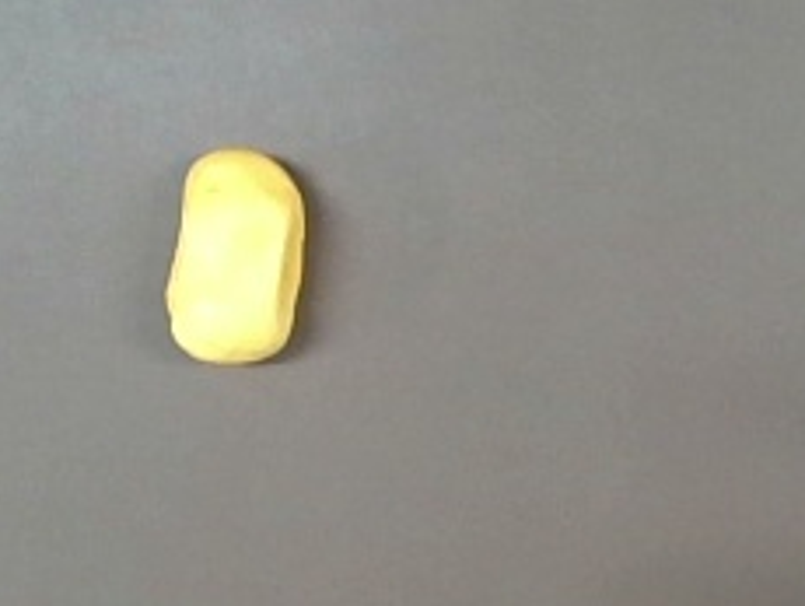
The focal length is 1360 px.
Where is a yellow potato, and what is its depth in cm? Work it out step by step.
Pixel: (232, 288)
Endpoints: (221, 361), (257, 150)
Apparent span = sqrt((257 - 221)**2 + (361 - 150)**2) = 214 px
True span ~ 9.1 cm
Depth = focal length * true span / apparent span = 1360 * 9.1 / 214 = 57.8 cm
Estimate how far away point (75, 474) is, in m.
0.646
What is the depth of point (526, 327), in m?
0.625
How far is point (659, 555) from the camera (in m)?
0.643
